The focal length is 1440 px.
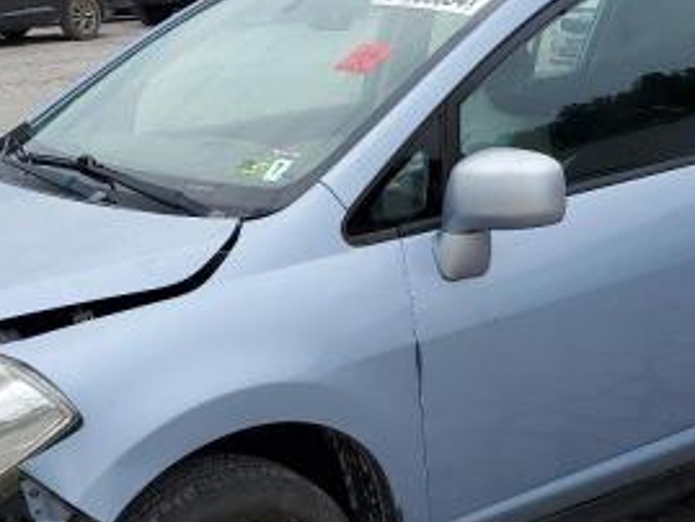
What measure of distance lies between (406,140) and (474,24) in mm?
375

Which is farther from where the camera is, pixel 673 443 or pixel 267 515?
pixel 673 443

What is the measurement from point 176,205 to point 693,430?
145 centimetres

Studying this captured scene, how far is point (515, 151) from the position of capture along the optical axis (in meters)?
2.94

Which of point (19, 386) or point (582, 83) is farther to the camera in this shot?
point (582, 83)

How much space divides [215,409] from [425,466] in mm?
573

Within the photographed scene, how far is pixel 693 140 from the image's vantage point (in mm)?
3597

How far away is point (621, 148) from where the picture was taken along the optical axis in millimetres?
3451

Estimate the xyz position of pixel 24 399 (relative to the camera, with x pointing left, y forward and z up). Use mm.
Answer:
(575, 2551, -246)

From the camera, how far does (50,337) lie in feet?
8.69

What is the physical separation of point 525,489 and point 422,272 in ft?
2.00

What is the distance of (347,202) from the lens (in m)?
2.97

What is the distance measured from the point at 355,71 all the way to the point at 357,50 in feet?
0.30

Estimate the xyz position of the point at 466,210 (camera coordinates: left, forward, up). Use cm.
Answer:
(-24, 289, 10)

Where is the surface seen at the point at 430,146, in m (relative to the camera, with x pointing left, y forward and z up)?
(-0.18, 3.09, 0.24)

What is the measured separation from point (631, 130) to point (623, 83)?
116 millimetres

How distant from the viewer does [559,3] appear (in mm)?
3370

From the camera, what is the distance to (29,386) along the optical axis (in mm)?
2564

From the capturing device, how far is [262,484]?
2762mm

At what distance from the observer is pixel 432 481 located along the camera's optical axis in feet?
10.1

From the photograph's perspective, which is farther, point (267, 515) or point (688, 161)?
point (688, 161)
